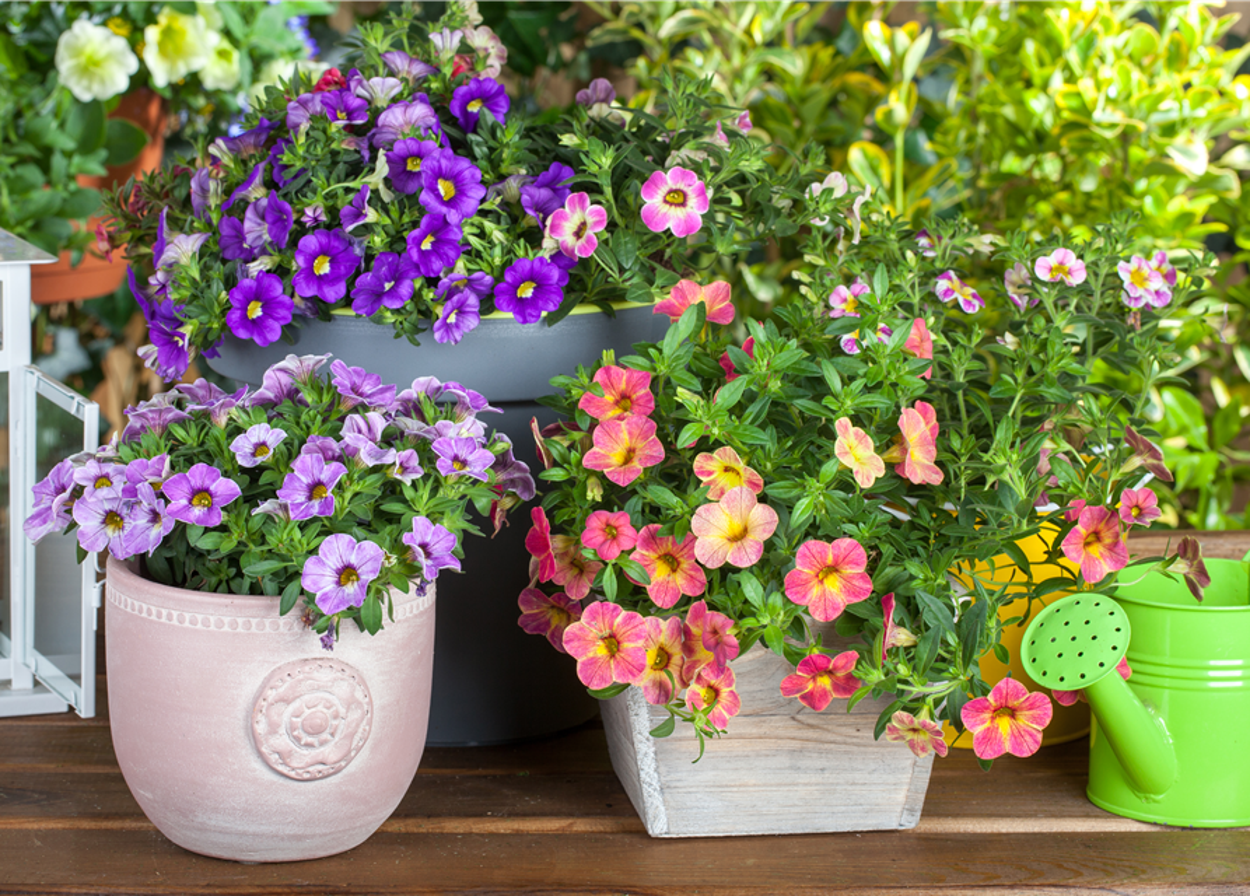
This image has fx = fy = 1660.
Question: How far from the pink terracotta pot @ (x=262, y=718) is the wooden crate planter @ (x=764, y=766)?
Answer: Approximately 21.4 centimetres.

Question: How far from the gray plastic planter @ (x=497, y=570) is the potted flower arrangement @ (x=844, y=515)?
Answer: Approximately 19.5 centimetres.

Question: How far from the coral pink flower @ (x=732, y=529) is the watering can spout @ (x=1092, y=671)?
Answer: Approximately 17.4 centimetres.

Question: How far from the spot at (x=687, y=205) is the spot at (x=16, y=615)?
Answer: Approximately 39.3 centimetres.

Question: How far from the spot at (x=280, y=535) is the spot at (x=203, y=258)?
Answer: Approximately 19.1 centimetres.

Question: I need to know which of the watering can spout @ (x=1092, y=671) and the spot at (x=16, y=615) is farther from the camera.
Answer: The more distant is the spot at (x=16, y=615).

